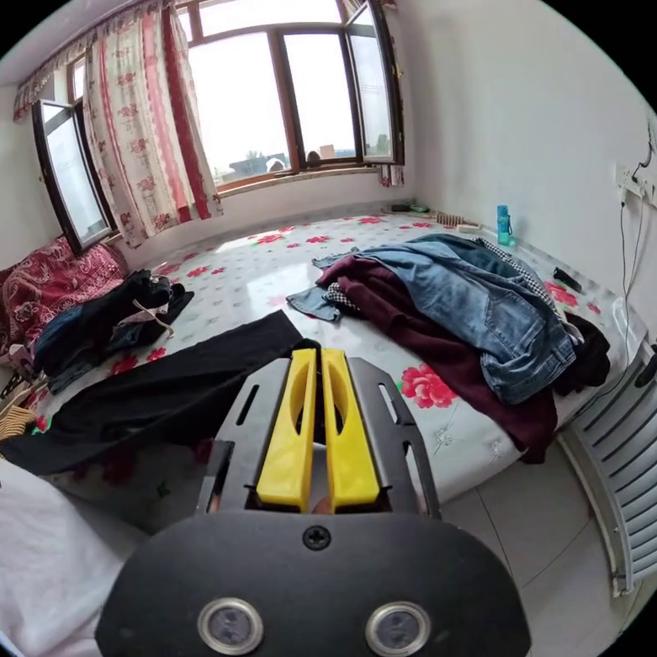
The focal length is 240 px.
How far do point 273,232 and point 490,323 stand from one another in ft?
5.725

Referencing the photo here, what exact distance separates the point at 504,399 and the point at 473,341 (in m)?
0.158

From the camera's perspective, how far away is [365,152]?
1.943 m

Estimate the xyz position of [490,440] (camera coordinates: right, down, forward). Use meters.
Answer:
(0.354, 0.226, 0.404)

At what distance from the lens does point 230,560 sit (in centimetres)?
3.3

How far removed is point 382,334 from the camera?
707mm

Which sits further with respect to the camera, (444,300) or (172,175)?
(172,175)

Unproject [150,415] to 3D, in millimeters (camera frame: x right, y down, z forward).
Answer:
(-487, 229, 501)

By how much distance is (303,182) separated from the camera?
1873mm

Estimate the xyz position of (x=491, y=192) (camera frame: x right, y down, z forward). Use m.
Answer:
(1.160, -0.984, 1.313)

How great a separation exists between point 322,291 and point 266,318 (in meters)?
0.255

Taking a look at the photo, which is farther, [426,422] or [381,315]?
[381,315]

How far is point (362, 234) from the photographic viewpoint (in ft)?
5.074

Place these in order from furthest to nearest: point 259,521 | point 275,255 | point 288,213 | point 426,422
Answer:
point 288,213, point 275,255, point 426,422, point 259,521

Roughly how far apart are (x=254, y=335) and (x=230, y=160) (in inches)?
80.14

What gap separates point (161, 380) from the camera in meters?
0.584

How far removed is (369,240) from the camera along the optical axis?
1429 mm

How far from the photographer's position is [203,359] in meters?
0.679

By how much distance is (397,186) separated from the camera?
205.6cm

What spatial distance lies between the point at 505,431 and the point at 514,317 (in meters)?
0.268

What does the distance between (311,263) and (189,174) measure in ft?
4.546

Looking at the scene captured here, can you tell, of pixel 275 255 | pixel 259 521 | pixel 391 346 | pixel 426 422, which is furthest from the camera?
pixel 275 255

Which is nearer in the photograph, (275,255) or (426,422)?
(426,422)
